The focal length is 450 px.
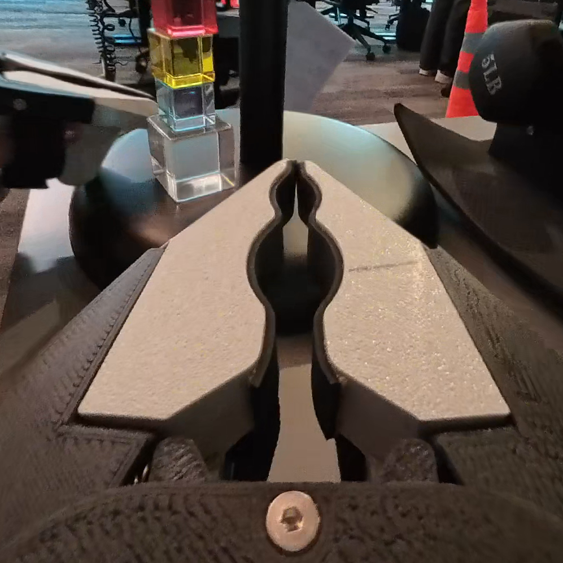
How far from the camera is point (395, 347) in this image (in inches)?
3.03

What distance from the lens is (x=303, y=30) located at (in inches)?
53.63

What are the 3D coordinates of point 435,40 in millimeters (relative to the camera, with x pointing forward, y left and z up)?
(2893, -1087, 1704)

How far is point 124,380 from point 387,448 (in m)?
0.041

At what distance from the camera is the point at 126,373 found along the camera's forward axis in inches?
2.97

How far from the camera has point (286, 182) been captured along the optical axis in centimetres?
12.1

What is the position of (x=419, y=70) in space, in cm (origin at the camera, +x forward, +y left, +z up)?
(308.5, -102.7, 157.9)

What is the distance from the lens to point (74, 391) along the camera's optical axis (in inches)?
2.90

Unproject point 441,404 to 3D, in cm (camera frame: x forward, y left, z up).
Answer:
(7.0, -2.4, -1.7)

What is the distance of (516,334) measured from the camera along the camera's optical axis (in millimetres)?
78

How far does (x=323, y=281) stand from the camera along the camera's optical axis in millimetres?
107

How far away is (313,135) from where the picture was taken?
0.342 m

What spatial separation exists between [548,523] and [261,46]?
0.251 m

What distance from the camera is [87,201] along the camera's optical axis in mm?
265
